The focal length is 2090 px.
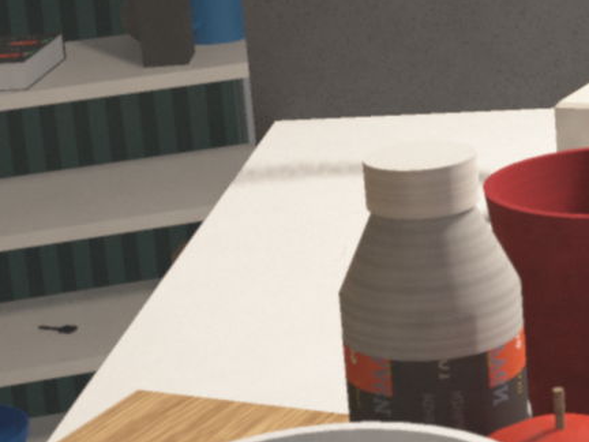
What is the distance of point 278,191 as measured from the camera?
97.2 centimetres

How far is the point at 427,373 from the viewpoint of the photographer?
535mm

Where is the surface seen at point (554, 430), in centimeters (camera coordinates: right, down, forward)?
(6.3, 5.1, 50.8)

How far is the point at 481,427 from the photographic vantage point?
1.775ft

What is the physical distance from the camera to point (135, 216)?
7.481ft

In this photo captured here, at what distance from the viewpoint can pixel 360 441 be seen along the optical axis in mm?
400

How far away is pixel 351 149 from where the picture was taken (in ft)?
3.397

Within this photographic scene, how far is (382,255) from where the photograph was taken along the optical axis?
1.763 feet

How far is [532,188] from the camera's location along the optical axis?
661mm

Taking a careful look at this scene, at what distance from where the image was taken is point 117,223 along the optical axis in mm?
2276
